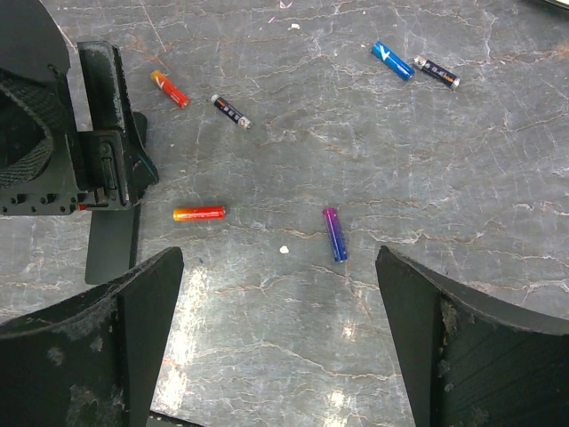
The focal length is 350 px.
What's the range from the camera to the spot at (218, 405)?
274 mm
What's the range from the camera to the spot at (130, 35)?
328 mm
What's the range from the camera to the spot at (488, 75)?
294 mm
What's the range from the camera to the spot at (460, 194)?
282 mm
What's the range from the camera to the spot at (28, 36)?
166 mm
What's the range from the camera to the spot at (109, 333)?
88 mm
